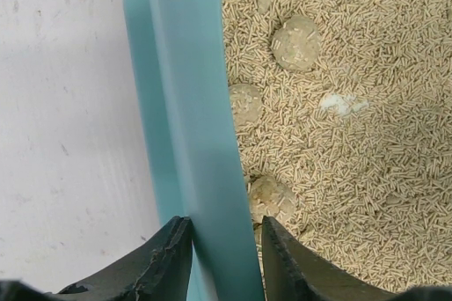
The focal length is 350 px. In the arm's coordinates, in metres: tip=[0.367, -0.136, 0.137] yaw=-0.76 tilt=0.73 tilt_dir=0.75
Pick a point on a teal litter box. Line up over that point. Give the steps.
Teal litter box: at (171, 3)
Spot straight below the gripper: (226, 223)
Gap right in the picture ≈ -0.018 m
Gap up in the picture ≈ 0.075 m
Picture right, in the arm's axes = (cos(yaw), sin(yaw)) = (cos(-0.76), sin(-0.76)) = (0.725, -0.689)
Picture up, in the arm's axes = (-sin(yaw), cos(yaw)) = (0.689, 0.725)
Move = gap right × picture right + gap up × picture up = -0.018 × (0.725, -0.689) + 0.075 × (0.689, 0.725) = (0.039, 0.067) m
New position = tip + move = (0.367, -0.136) + (0.039, 0.067) = (0.406, -0.069) m
Distance to move = √(0.039² + 0.067²) = 0.078 m
Already lined up (within 0.02 m)? 0.078 ≥ 0.02, so no
